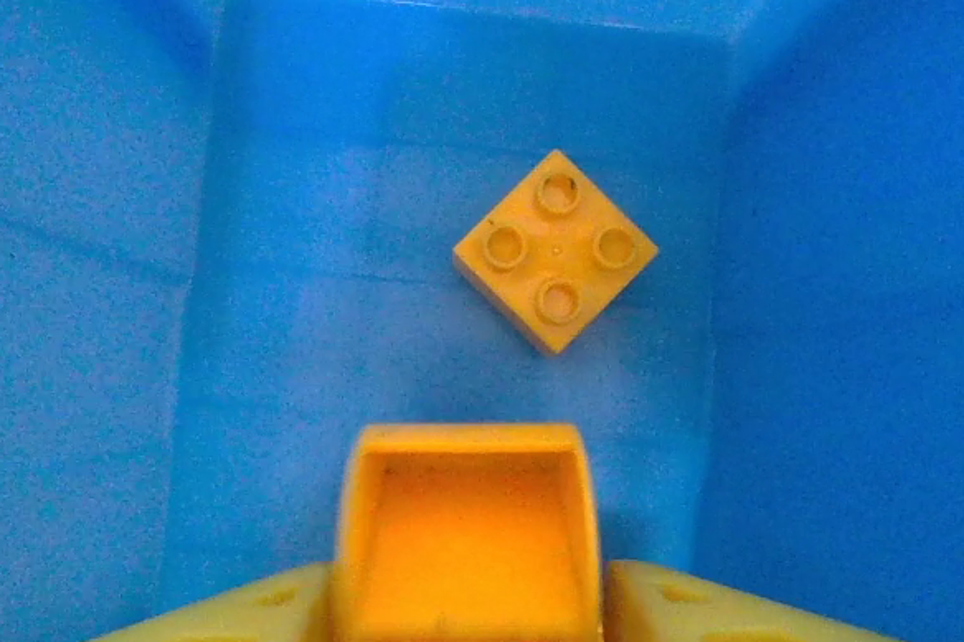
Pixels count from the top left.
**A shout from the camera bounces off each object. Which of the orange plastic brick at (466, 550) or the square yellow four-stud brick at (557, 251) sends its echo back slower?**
the square yellow four-stud brick

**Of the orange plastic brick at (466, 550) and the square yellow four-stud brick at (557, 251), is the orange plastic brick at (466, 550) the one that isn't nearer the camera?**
no

